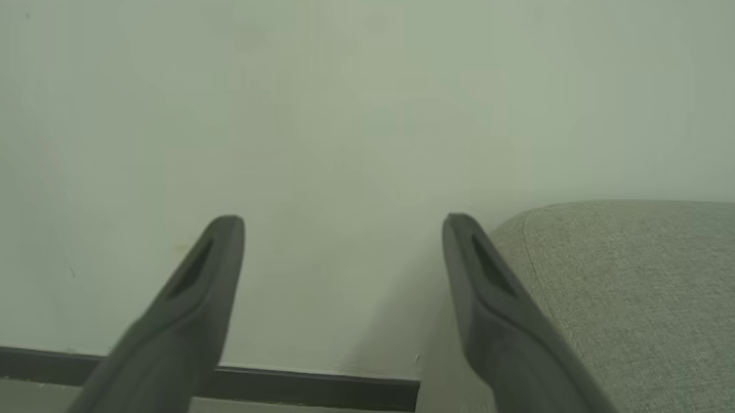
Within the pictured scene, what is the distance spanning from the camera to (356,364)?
54.3 cm

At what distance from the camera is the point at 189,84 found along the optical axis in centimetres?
39.8

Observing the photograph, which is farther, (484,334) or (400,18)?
(400,18)

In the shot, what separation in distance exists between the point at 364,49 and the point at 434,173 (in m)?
0.116

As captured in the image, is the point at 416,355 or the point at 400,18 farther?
the point at 416,355

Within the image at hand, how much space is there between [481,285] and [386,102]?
0.321 m

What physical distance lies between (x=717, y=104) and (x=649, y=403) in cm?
27.9

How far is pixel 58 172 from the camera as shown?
444 millimetres

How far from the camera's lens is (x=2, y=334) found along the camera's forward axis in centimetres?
55.0

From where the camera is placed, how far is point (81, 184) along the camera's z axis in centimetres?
45.0

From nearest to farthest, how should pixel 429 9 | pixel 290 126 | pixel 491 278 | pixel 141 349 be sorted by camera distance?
pixel 141 349 < pixel 491 278 < pixel 429 9 < pixel 290 126

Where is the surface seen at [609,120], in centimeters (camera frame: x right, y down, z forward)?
(18.8, -6.7, 39.2)

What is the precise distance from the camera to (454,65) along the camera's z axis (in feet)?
1.245

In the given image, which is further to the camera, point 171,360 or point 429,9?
point 429,9

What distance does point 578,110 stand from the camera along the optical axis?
0.390m

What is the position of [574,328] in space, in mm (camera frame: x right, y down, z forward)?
(106, 62, 256)

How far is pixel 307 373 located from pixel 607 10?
44.8 centimetres

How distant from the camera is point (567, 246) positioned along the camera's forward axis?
12.24 inches

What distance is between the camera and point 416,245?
18.15 inches

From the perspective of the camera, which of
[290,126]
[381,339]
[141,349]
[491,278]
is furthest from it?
[381,339]

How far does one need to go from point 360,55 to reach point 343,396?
37.5cm

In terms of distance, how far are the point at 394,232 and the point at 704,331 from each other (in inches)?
10.39

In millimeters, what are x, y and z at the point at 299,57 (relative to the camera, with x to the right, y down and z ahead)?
(-51, -113, 384)
